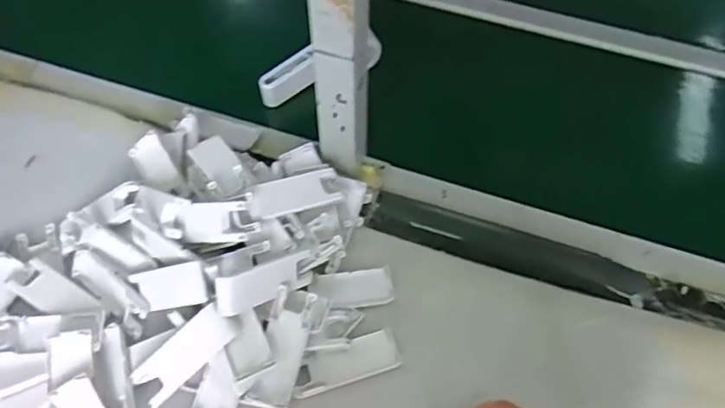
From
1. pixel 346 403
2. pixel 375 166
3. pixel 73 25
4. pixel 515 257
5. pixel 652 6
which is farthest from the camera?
pixel 652 6

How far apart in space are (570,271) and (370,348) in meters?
0.23

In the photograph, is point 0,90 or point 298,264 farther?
point 0,90

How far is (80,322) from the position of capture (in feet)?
1.85

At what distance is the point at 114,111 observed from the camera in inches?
29.39

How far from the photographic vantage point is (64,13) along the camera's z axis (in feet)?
2.84

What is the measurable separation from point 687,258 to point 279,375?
45.1cm

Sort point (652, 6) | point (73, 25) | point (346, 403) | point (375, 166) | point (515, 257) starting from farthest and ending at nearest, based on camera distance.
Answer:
point (652, 6), point (73, 25), point (375, 166), point (515, 257), point (346, 403)

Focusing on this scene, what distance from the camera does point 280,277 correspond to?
561mm

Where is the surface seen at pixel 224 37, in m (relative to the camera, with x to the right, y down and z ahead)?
(-0.214, -0.258, 0.926)

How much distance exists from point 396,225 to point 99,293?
0.32 meters

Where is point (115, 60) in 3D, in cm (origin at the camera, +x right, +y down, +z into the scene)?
(-37.6, -21.8, 91.0)

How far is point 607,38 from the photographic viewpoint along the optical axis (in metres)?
0.86

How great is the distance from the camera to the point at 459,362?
23.27 inches

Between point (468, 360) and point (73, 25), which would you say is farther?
point (73, 25)

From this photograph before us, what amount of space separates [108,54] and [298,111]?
13.84 inches

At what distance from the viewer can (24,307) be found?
0.59 m

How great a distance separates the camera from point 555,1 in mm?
1099

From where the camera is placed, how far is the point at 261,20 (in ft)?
3.01

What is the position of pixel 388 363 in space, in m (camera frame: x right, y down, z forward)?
(0.024, 0.150, 0.561)

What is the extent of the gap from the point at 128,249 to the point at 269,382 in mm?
204

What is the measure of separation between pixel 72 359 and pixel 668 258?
61.2 cm
